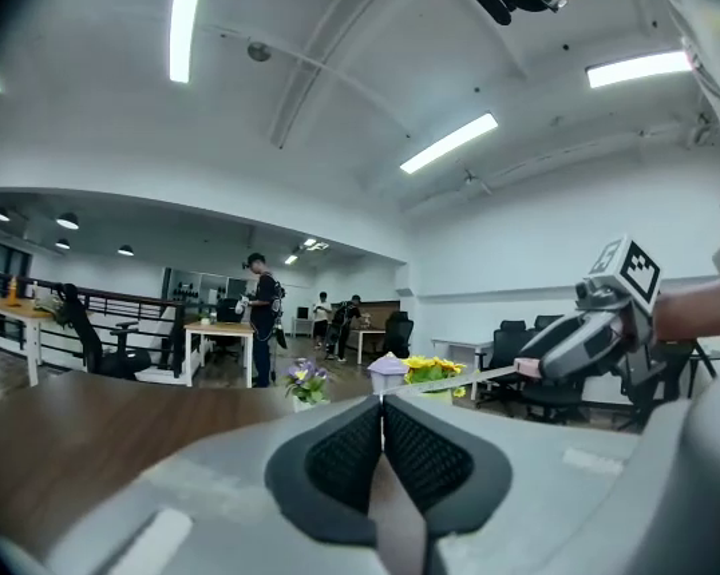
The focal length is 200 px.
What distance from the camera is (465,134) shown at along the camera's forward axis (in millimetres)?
1509

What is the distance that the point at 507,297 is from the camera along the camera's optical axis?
7.759 feet

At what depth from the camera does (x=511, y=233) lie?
229.6cm

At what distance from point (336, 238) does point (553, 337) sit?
9.780 ft

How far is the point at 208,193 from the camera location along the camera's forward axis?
81.60 inches

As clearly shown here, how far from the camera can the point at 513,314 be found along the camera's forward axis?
227.4cm

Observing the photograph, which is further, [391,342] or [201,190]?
[391,342]

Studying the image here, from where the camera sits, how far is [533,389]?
120.5cm

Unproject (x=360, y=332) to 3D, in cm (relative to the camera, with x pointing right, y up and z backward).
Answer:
(1.0, -93.6, -411.8)

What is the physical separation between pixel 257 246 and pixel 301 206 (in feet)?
9.883

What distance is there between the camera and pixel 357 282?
5.389 m

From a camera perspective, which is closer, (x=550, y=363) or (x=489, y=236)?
(x=550, y=363)

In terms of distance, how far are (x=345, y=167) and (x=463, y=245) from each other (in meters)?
2.296

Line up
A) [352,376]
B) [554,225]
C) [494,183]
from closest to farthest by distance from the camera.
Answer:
1. [554,225]
2. [494,183]
3. [352,376]

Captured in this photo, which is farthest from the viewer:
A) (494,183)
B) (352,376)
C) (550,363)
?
(352,376)

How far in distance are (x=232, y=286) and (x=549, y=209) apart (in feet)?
21.664

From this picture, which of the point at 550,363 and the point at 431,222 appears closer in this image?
the point at 550,363

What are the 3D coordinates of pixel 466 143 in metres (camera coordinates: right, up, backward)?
(1.303, 1.830, -2.025)

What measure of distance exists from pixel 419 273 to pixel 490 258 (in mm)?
1333

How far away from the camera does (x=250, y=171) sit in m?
2.354

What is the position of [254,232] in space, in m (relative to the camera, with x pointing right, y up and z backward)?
(-2.753, 1.455, -4.905)

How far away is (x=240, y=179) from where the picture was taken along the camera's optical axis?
2286 mm

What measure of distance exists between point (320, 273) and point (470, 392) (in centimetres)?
531.6
